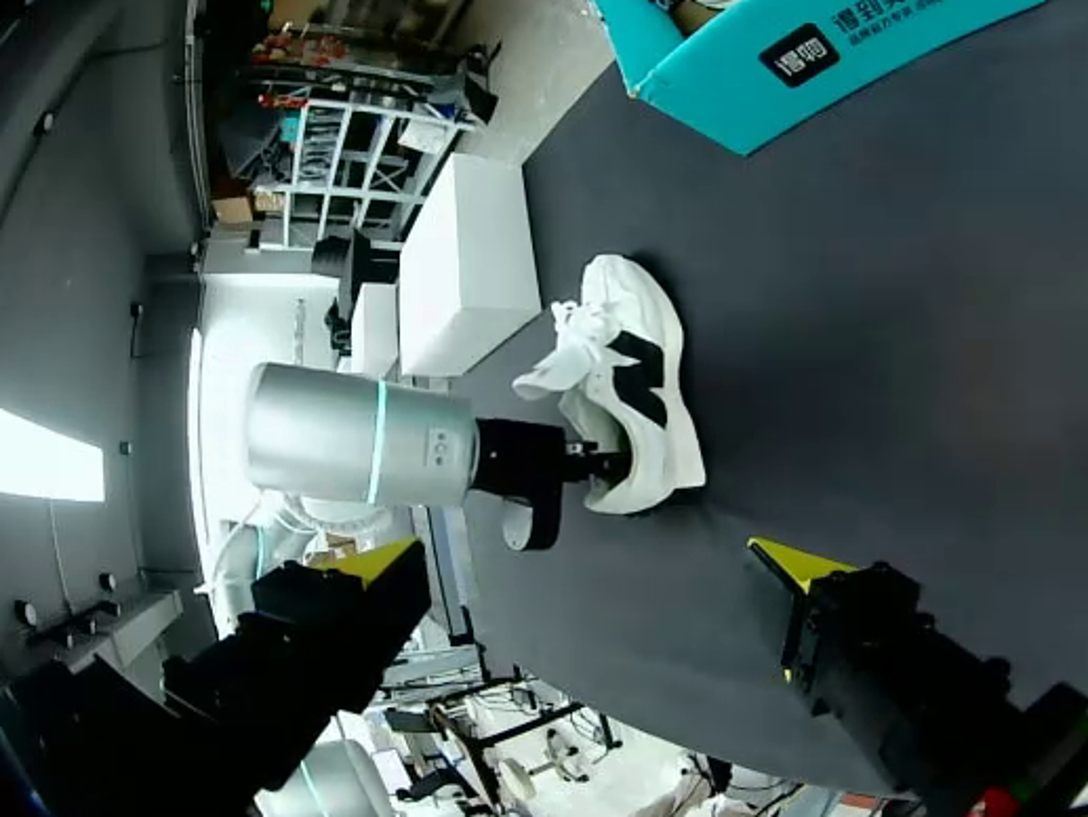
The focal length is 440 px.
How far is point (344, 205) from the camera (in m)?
4.072
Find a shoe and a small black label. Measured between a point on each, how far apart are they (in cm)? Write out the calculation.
Shoe: pixel (613, 367), depth ≈ 42.7 cm
Small black label: pixel (804, 51), depth ≈ 24.0 cm
Difference across the image ≈ 28.2 cm
Depth difference = 42.7 − 24.0 = 18.7 cm
Total distance = √(difference across the image² + depth difference²) = √(28.2² + 18.7²) = 33.8 cm
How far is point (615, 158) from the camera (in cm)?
54.8
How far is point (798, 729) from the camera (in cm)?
31.8
